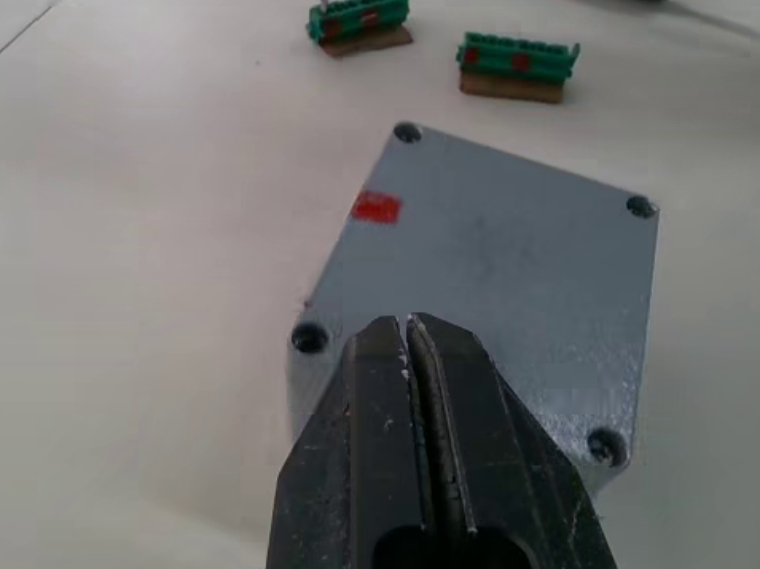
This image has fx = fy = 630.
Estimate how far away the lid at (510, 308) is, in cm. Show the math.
True size ≈ 6.7 cm
Edges: (321, 273), (645, 334)
Size in the image = √((645 - 321)² + (334 - 273)²) = 330 px
Distance from the camera = focal length × true size / size in the image = 630 × 6.7 / 330 = 12.8 cm
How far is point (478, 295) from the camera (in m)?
0.125
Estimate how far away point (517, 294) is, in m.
0.126
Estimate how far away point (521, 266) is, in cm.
13.0
